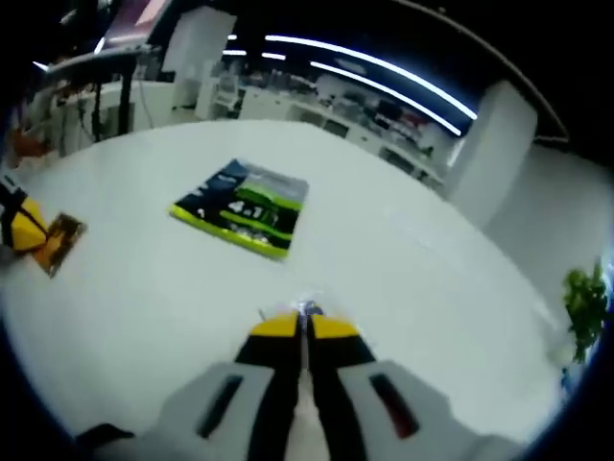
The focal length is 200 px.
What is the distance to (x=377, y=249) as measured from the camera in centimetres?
23.2

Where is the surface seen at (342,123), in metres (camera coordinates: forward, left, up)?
(2.158, -0.435, 1.251)

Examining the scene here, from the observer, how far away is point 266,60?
327.3 cm

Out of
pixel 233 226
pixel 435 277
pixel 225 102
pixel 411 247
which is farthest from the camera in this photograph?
pixel 225 102

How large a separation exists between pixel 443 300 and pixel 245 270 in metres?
0.232

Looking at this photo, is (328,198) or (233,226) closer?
(233,226)

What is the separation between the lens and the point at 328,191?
0.311 metres

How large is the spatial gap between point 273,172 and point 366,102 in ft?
15.843

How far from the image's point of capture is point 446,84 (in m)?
2.501

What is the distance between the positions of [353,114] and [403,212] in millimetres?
4696

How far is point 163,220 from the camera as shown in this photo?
0.151 meters

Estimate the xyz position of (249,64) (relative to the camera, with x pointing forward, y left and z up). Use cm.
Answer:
(327.9, 125.0, 364.9)

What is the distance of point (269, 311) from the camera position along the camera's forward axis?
128 millimetres

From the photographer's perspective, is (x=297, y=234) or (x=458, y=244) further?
(x=458, y=244)

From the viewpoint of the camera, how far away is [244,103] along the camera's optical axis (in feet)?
7.669

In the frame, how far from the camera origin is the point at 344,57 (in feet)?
11.089

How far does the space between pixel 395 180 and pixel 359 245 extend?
0.457 metres
